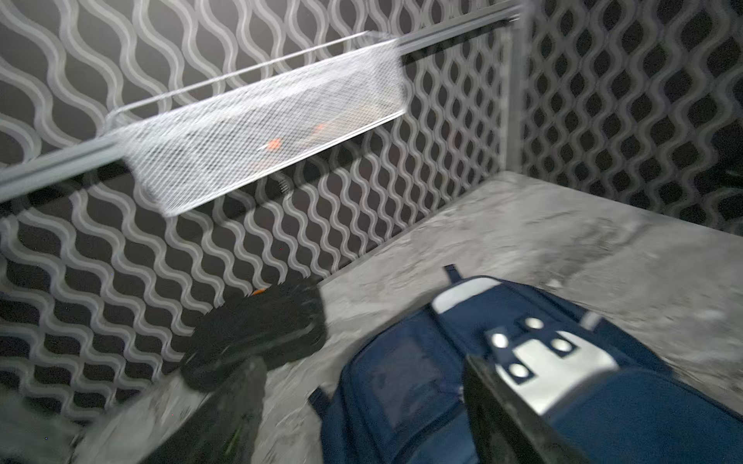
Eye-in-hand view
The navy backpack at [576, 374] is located 285 mm from the end effector's fingertips.
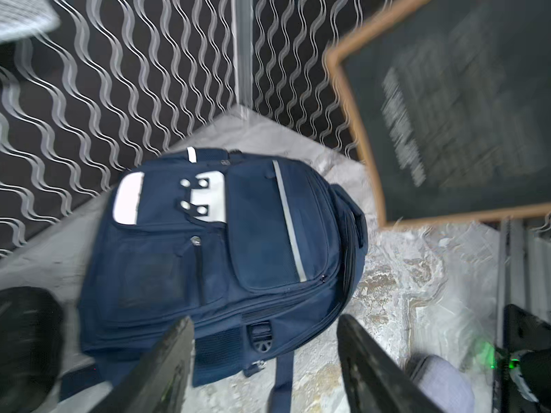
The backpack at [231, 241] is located 278 mm from the end effector's fingertips.
